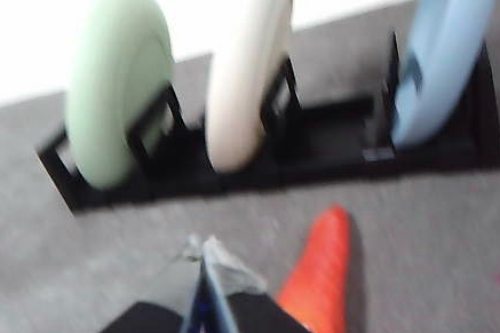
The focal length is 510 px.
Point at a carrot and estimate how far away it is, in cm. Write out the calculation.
Pixel: (312, 293)
Endpoints: (289, 275), (345, 277)
Span in pixels = √((345 - 289)² + (277 - 275)²) = 56 px
Actual span ≈ 3.2 cm
Depth = focal length · actual span / span in pixels = 510 · 3.2 / 56 = 29.1 cm
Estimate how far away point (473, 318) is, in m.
0.276
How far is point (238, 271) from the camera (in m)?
0.111
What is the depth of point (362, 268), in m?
0.335
